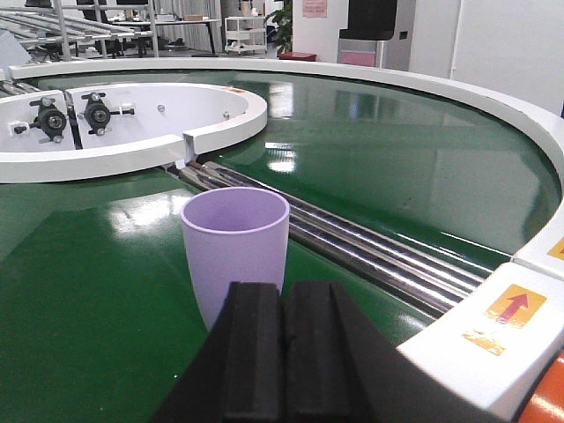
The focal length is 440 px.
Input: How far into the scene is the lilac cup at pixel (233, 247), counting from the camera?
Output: 27.6 cm.
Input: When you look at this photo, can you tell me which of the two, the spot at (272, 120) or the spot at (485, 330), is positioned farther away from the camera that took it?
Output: The spot at (272, 120).
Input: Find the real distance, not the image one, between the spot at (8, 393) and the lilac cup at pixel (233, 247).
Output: 18.0 cm.
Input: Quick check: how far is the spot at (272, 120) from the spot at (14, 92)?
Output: 79.8 cm.
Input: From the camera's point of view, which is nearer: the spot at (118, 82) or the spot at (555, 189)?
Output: The spot at (555, 189).
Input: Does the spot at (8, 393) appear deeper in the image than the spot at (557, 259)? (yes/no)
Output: No.
